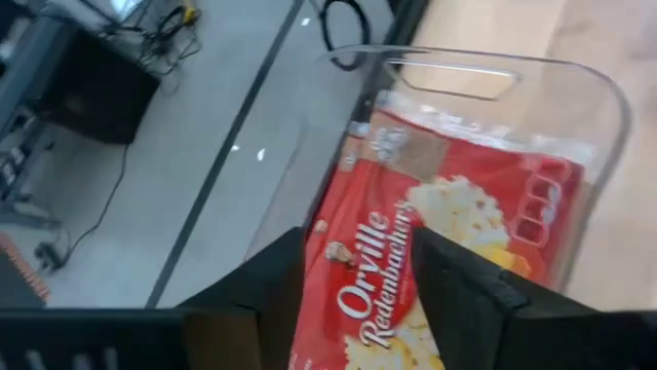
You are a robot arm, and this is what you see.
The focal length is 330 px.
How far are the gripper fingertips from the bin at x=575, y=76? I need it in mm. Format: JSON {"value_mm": 235}
